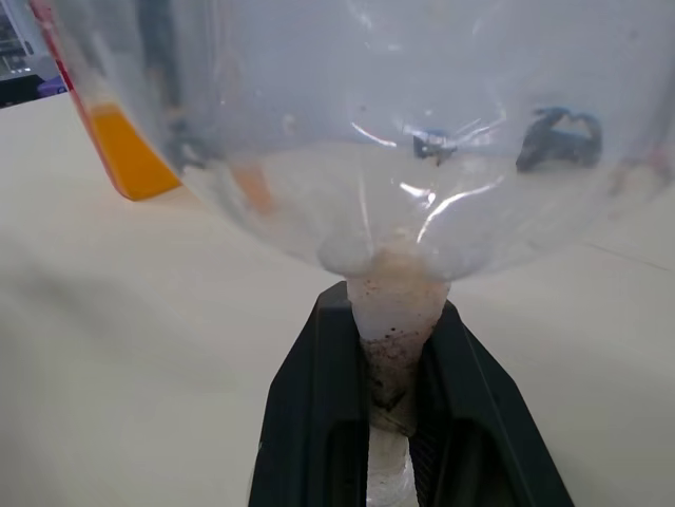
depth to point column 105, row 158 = 276 millimetres
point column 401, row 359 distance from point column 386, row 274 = 17 millimetres
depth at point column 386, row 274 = 61 millimetres
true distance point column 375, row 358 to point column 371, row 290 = 13 millimetres
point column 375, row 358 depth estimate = 68 millimetres
